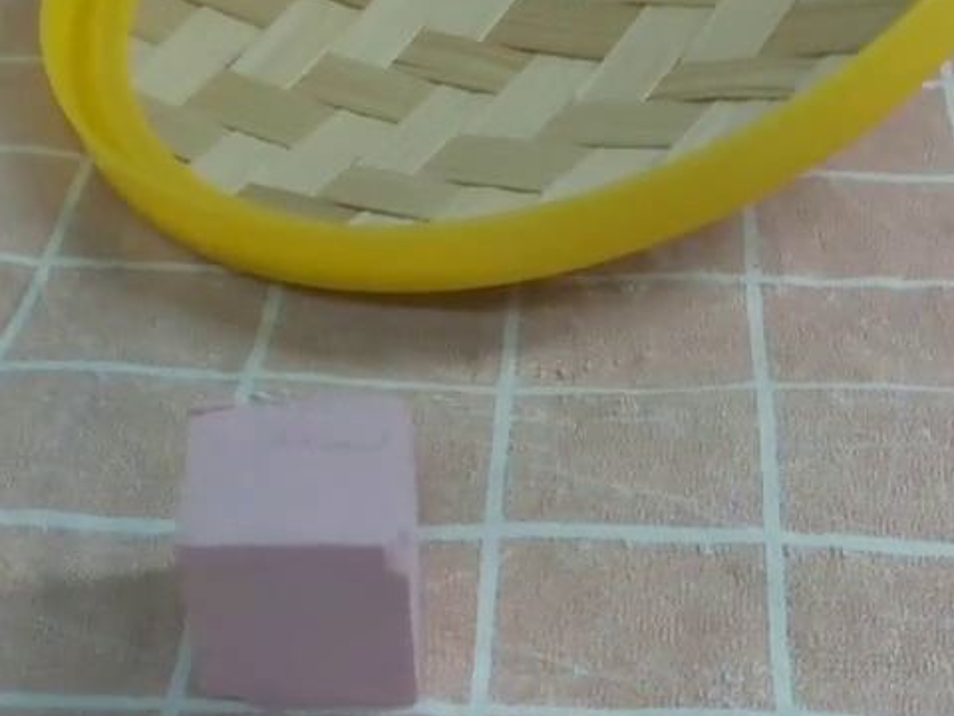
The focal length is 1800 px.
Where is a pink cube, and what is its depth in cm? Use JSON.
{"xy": [295, 500], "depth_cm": 26.6}
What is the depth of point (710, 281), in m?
0.36
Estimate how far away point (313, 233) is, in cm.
34.9
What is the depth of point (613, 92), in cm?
37.5
